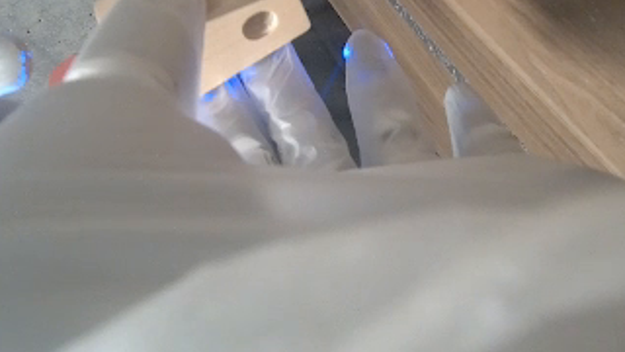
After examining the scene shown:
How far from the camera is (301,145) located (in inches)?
6.69

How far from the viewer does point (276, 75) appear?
170mm

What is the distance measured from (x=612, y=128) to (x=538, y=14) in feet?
0.189

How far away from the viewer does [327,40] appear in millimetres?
746

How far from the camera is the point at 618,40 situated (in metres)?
0.157

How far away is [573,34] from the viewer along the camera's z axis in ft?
0.591

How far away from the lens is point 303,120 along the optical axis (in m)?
0.170

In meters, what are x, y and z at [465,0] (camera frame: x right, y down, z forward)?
(0.094, -0.099, 0.256)

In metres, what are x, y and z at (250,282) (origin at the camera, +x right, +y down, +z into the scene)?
(-0.007, 0.011, 0.052)

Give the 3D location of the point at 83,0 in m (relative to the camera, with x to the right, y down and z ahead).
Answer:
(-0.414, -0.292, 0.772)

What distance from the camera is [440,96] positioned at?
16.77 inches

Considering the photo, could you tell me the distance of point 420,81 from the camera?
0.458 metres

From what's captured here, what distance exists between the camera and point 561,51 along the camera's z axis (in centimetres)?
19.4
